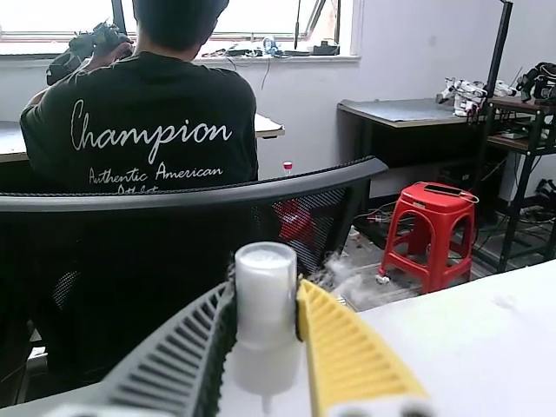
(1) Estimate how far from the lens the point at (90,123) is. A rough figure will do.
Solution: 67 centimeters
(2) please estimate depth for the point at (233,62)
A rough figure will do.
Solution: 198 centimeters
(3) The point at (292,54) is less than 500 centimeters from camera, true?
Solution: yes
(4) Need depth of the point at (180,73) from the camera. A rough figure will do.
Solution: 69 centimeters
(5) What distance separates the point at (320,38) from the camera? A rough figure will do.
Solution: 213 centimeters
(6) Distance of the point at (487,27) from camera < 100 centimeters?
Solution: no
